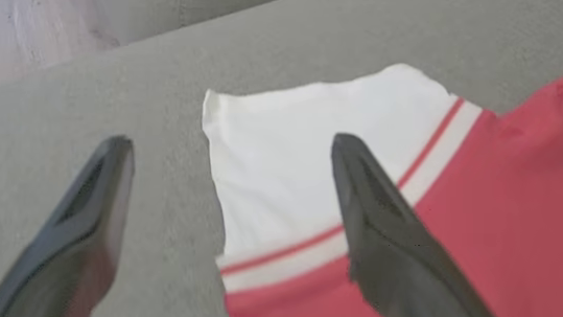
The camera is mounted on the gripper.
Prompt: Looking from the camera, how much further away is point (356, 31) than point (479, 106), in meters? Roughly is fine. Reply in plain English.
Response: Point (356, 31) sits 0.06m further back.

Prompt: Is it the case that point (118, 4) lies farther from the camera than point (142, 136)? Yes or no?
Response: yes

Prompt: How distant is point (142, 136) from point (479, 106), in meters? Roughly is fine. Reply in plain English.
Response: About 0.19m, straight-line.

